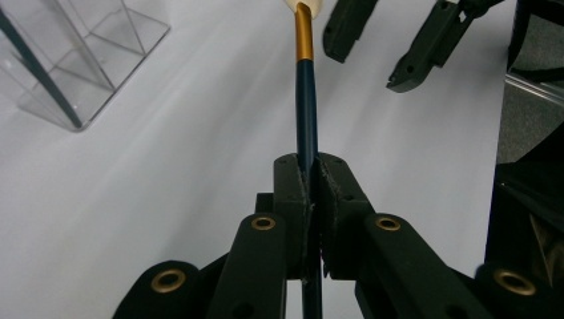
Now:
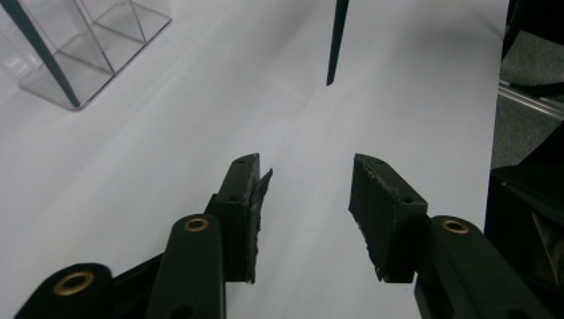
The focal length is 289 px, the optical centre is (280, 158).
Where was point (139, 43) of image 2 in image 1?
[138, 55]
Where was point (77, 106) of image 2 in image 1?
[79, 127]
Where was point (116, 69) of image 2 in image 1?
[116, 85]
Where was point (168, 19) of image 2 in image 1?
[167, 27]
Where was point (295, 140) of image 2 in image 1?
hidden
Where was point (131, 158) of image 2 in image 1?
[136, 181]
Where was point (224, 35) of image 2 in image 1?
[225, 43]
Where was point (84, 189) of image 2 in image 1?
[91, 215]
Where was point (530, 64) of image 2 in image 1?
[532, 47]
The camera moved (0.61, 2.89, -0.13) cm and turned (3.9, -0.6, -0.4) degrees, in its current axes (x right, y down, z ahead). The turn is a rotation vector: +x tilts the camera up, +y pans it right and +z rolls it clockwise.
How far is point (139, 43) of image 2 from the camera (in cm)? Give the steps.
In image 1: (138, 55)
Lens distortion: small
With the camera's turn undone = (138, 55) rotated by (-3.9, 0.6, 0.4) degrees = (145, 76)
Disparity in y = 76 - 43 = 33 px
Pixels from centre = 76 - 158 = -82 px
Depth = (focal length * move down - pixels from centre * move ahead) / disparity = (289 * 2.89 - (-82) * (-0.13)) / 33 = (835.21 - 10.66) / 33 = 824.55 / 33 = 25.0 cm
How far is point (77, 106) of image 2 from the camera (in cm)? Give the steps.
In image 1: (79, 127)
Lens distortion: small
With the camera's turn undone = (79, 127) rotated by (-3.9, 0.6, 0.4) degrees = (85, 146)
Disparity in y = 146 - 106 = 40 px
Pixels from centre = 146 - 158 = -12 px
Depth = (focal length * move down - pixels from centre * move ahead) / disparity = (289 * 2.89 - (-12) * (-0.13)) / 40 = (835.21 - 1.56) / 40 = 833.65 / 40 = 20.8 cm
